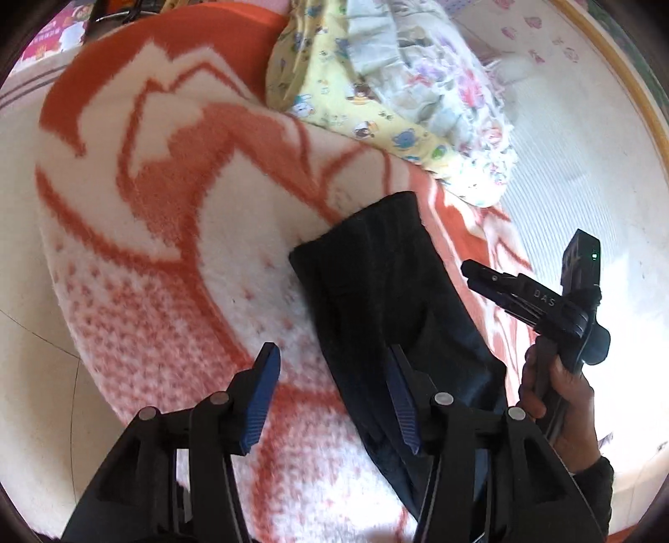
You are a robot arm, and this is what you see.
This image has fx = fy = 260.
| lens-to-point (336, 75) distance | 18 cm |
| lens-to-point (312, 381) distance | 17 cm |
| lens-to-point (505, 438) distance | 5 cm |
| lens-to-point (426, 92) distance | 21 cm |
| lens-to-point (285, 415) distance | 15 cm |
